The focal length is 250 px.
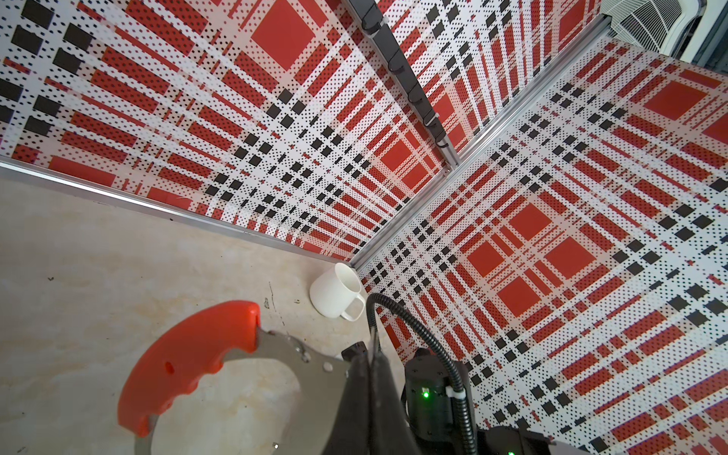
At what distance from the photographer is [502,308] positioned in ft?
2.114

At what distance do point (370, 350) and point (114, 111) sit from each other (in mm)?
494

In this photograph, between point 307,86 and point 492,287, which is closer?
point 307,86

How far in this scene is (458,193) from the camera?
781 millimetres

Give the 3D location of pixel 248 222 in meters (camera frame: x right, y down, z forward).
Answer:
(-0.288, -0.005, 0.607)

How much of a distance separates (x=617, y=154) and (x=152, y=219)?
37.58 inches

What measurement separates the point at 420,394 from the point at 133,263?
1.309 ft

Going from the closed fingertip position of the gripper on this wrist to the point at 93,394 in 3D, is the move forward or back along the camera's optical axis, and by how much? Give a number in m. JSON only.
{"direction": "forward", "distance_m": 0.148}

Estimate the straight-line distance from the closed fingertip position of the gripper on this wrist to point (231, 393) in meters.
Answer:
0.332

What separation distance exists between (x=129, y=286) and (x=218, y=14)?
35.2 centimetres

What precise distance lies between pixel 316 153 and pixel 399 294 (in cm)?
47.6

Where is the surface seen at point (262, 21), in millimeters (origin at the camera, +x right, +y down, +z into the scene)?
(-154, -272, 366)

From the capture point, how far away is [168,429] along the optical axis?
26.4cm

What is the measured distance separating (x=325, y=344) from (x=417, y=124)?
1.673 feet

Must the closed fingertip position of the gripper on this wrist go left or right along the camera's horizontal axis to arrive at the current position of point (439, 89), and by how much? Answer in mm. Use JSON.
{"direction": "right", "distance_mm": 159}

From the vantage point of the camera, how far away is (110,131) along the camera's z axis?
1.245ft

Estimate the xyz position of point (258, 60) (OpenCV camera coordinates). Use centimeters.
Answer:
(-17.4, -24.0, 39.7)

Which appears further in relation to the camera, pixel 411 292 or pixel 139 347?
pixel 411 292

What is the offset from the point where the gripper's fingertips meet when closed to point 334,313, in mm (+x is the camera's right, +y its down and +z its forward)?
(-78, 132, 473)

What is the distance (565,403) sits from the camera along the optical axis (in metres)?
0.538

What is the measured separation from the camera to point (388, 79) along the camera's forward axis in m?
0.511

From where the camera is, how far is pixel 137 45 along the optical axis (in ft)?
1.079

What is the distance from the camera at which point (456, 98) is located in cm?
62.2

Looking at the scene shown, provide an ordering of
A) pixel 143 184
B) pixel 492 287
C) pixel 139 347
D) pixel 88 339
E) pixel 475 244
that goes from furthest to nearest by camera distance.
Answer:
pixel 475 244 > pixel 492 287 > pixel 143 184 > pixel 139 347 > pixel 88 339

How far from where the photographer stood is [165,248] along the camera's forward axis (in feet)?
1.298

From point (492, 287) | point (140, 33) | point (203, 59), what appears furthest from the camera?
point (492, 287)
